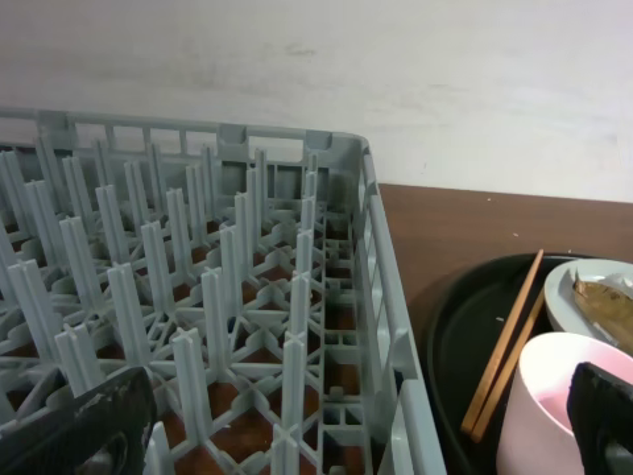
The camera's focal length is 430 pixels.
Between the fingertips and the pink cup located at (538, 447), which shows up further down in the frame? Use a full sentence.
In the frame, the pink cup located at (538, 447) appears further down.
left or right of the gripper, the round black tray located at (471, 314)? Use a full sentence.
In this image, the round black tray located at (471, 314) sits on the gripper's right.
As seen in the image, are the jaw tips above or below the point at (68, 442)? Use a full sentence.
In the image, the jaw tips are above the point at (68, 442).
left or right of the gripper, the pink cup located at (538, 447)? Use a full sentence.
In this image, the pink cup located at (538, 447) sits on the gripper's right.
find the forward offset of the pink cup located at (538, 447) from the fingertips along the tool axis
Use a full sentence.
In the gripper's forward direction, the gap from the tips to the pink cup located at (538, 447) measures 6.9 cm.
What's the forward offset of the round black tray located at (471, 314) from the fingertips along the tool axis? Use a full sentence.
The approach depth from the fingertips to the round black tray located at (471, 314) is about 24.7 cm.
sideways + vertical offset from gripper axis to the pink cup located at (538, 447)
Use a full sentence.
The sideways and vertical offset from the gripper's axis to the pink cup located at (538, 447) is 8.4 cm to the right and 10.8 cm down.
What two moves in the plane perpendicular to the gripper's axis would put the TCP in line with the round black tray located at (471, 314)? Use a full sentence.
The in-plane displacement from the gripper axis to the round black tray located at (471, 314) amounts to 9.6 cm to the right and 15.9 cm down.
